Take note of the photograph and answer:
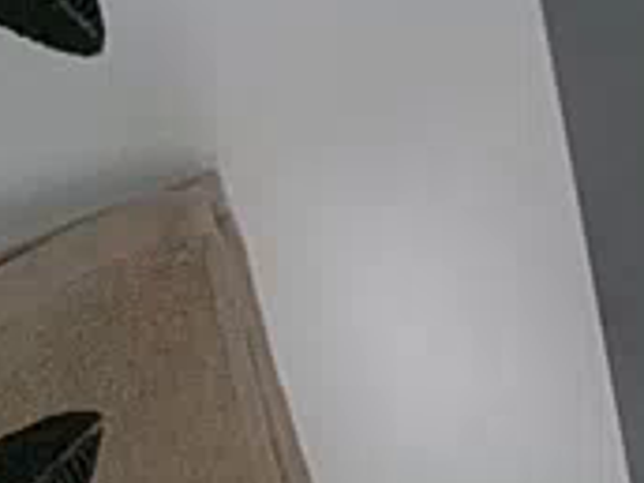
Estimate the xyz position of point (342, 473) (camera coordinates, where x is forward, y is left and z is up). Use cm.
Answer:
(37.3, -1.1, -10.6)

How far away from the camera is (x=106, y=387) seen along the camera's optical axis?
299 millimetres

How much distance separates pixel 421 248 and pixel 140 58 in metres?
0.156

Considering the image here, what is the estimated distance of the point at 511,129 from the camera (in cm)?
39.7

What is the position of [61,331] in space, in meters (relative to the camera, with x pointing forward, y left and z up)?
(0.286, 0.087, -0.030)

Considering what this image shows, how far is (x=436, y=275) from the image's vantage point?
38.5cm

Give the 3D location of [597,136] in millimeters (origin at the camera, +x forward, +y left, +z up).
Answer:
(1703, -599, 228)

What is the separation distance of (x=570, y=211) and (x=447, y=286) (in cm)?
9.5

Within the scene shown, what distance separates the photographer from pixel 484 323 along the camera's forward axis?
41.0cm

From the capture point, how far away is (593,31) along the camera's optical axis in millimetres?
1649

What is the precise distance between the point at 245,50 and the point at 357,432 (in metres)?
0.177

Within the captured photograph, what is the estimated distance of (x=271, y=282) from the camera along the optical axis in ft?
1.097

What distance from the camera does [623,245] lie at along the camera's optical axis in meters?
1.812

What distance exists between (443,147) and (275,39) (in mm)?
101

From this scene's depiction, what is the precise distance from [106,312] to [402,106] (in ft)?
0.501

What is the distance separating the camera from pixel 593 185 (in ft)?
5.647

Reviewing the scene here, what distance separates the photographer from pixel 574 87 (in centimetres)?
163.9

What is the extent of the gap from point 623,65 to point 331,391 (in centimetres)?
158.3
